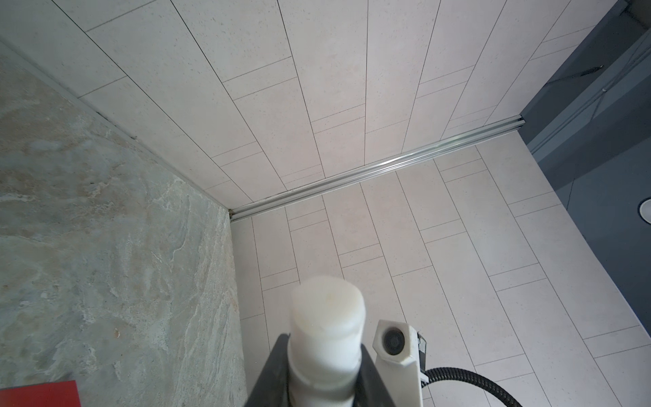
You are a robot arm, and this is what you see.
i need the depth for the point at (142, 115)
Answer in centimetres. about 41.8 cm
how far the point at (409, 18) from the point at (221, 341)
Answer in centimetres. about 69.8 cm
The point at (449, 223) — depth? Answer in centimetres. about 67.0 cm
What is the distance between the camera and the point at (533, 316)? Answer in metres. about 0.566 m
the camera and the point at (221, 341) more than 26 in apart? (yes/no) no
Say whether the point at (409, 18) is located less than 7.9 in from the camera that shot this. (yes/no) no
